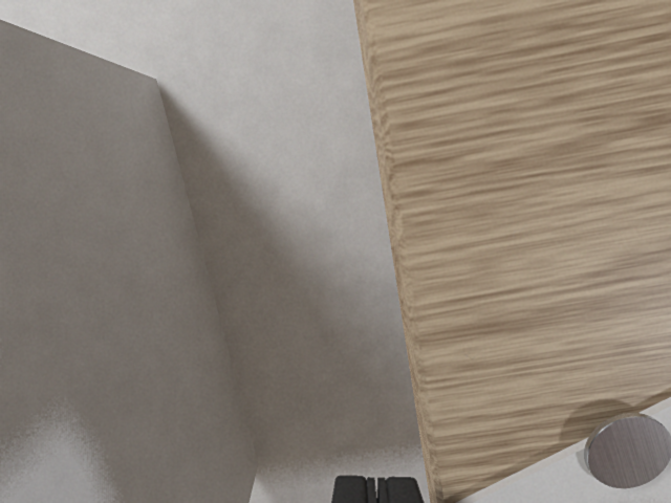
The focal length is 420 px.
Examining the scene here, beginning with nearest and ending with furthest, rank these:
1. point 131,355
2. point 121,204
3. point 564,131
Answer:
point 564,131 < point 131,355 < point 121,204

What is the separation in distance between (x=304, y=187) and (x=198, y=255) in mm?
235

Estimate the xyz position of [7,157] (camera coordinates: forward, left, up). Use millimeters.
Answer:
(371, 289, 83)

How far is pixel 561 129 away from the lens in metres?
0.103

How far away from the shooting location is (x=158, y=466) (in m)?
0.525

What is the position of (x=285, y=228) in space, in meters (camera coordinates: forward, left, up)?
(0.796, 0.094, 0.043)

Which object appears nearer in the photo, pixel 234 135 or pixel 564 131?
pixel 564 131

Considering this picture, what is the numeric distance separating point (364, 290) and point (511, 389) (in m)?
0.706

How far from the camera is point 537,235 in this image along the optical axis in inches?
4.31

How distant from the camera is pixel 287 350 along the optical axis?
2.808ft

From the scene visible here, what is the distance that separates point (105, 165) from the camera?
52.4 cm

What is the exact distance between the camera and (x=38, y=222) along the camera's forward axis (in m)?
0.394

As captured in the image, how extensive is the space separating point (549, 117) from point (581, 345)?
2.46 inches

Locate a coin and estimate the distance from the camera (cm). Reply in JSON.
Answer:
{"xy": [628, 451], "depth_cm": 12.0}

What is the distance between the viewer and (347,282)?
0.821 metres

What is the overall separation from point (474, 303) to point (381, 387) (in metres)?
0.810

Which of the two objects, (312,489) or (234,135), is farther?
(312,489)

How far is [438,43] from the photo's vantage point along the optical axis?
0.323ft
